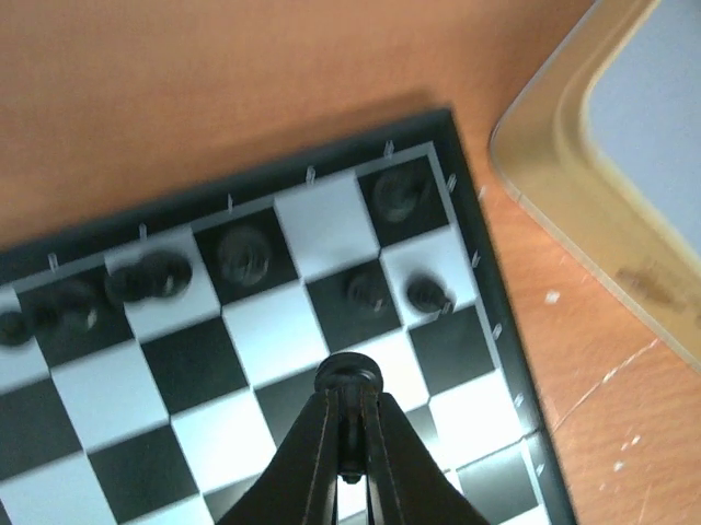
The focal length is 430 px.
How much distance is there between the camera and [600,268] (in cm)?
19.3

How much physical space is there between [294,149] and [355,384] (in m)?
0.106

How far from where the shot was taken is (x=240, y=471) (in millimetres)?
162

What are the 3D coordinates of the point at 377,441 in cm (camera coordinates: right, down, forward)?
(0.5, 3.0, 7.2)

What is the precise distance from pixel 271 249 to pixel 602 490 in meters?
0.198

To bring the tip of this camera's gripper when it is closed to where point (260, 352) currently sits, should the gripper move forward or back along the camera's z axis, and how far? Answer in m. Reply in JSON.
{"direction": "forward", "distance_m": 0.066}

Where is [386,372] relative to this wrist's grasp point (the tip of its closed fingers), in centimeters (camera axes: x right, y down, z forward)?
(1.4, 0.8, 7.4)

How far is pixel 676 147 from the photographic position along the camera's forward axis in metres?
0.199

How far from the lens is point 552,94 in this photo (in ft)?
0.492

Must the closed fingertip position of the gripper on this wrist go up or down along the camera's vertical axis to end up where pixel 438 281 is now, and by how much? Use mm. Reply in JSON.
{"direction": "up", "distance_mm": 28}

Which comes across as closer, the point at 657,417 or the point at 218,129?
the point at 218,129

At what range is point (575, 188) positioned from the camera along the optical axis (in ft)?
0.492

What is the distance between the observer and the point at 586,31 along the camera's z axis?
173 millimetres

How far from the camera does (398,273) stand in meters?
0.167

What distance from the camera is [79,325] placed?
0.488 feet

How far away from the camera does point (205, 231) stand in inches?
6.10

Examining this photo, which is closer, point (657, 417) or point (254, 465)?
point (254, 465)

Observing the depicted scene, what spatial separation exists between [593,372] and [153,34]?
0.790 feet

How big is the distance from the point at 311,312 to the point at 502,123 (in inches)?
4.52

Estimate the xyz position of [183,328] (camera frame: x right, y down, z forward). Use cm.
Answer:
(-6.0, 2.4, 15.6)

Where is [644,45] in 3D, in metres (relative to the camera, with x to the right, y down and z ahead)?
(0.136, -0.100, 0.193)

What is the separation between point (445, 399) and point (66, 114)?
0.607 feet

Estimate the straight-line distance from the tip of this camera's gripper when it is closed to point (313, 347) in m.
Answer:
0.070

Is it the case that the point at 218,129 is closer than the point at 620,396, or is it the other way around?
the point at 218,129

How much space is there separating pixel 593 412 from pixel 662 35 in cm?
17.8
